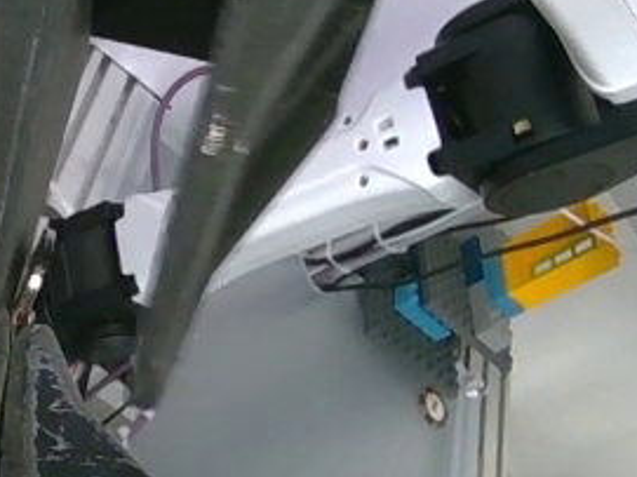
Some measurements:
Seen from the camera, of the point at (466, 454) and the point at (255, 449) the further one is the point at (466, 454).
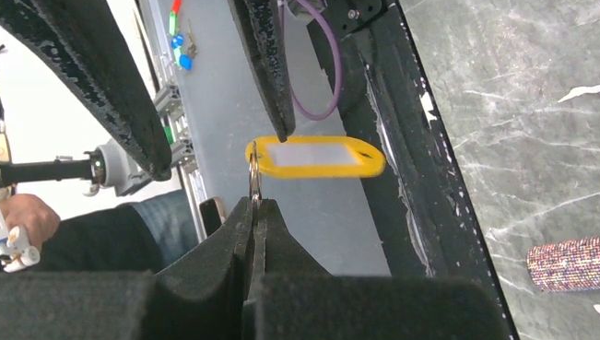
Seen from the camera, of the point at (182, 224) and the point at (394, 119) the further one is the point at (182, 224).
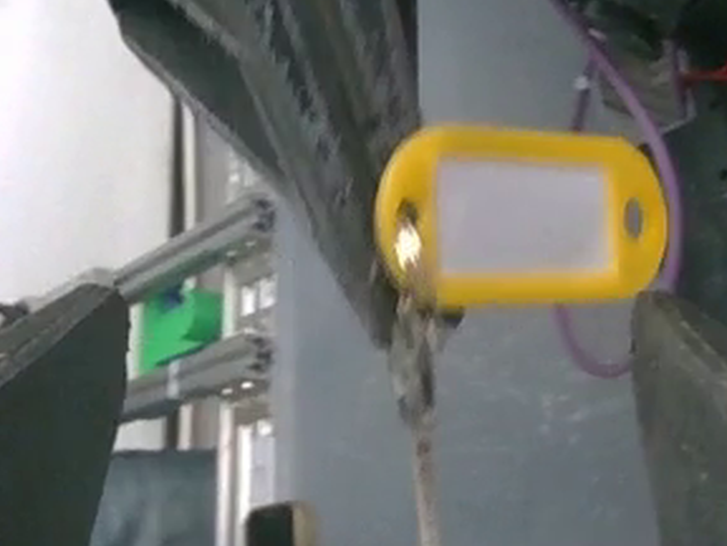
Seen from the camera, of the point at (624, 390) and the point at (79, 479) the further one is the point at (624, 390).
